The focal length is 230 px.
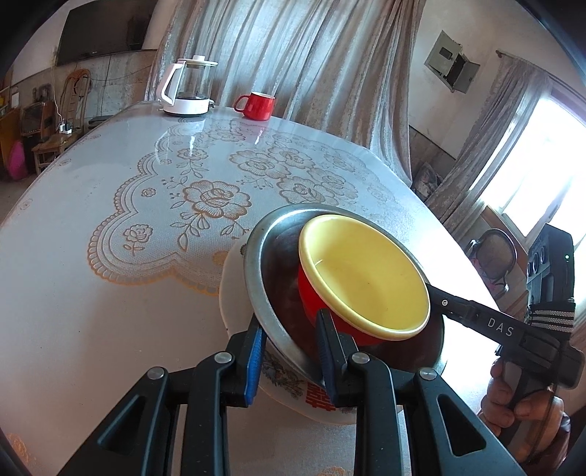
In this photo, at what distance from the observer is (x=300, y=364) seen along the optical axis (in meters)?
0.10

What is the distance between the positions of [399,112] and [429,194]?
1117 mm

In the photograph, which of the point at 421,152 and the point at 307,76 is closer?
the point at 307,76

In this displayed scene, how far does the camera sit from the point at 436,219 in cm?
58.2

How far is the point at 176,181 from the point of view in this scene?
27.1 centimetres

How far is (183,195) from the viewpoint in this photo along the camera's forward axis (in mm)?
256

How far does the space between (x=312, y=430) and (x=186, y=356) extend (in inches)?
4.25

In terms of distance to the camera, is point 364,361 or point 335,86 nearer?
point 364,361

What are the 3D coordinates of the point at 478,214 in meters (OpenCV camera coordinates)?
(1.953, -0.436, 1.720)

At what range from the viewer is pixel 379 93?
1.35m

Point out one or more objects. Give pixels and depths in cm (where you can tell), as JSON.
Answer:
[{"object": "round table", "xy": [110, 293], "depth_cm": 14.1}, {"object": "glass kettle", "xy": [188, 90]}, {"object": "red mug", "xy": [258, 105], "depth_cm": 56.9}, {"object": "chair", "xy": [490, 256]}, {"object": "steel bowl", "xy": [252, 264], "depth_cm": 12.8}]

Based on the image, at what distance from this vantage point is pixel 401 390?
0.06 meters

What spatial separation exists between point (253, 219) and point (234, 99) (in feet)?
5.57

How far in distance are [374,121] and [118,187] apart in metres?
1.85

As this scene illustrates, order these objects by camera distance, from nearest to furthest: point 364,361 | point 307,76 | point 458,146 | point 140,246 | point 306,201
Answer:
point 364,361
point 140,246
point 306,201
point 307,76
point 458,146

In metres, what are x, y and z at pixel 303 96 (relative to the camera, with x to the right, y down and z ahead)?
(0.103, -1.291, 1.498)

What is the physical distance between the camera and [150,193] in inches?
9.29

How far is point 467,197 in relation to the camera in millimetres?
1770
